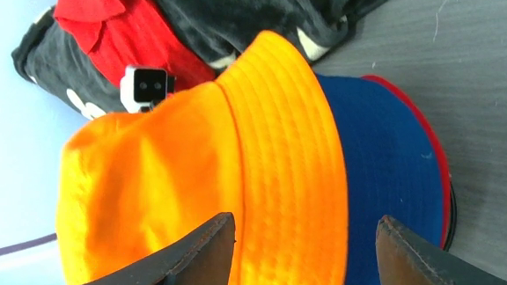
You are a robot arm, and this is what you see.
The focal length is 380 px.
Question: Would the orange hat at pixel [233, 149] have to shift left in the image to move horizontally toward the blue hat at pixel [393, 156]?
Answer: no

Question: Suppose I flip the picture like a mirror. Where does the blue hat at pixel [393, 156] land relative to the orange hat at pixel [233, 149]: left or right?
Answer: left

